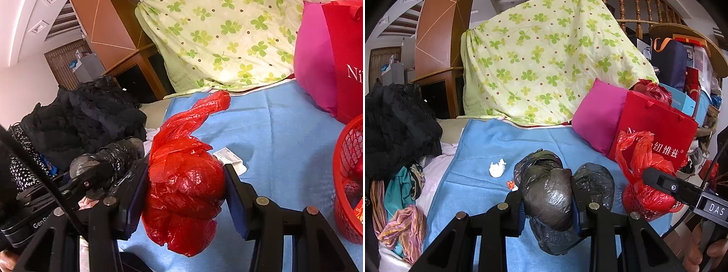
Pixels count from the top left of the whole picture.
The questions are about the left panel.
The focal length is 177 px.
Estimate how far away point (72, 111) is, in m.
0.847
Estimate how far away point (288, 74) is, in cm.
79.6
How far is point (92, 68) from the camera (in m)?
3.532
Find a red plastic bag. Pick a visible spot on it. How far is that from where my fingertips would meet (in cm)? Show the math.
Where the fingertips would meet: at (185, 168), depth: about 12.9 cm
Red plastic bag: at (184, 193), depth: about 9.9 cm
Ahead = object depth - fingertip depth = 9.9 - 12.9 = -3.0 cm
Right of the fingertips: about -0.1 cm
Down from the fingertips: about 0.8 cm
Distance = sqrt(ahead^2 + right^2 + down^2) = sqrt((-3.0)^2 + (-0.1)^2 + 0.8^2) = 3.1 cm
